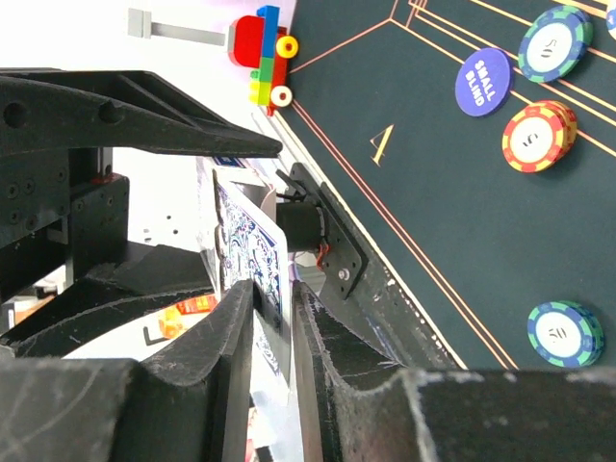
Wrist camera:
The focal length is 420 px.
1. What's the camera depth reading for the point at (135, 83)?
Approx. 18.2 centimetres.
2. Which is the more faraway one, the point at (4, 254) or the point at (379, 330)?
The point at (379, 330).
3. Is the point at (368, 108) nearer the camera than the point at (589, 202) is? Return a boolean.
False
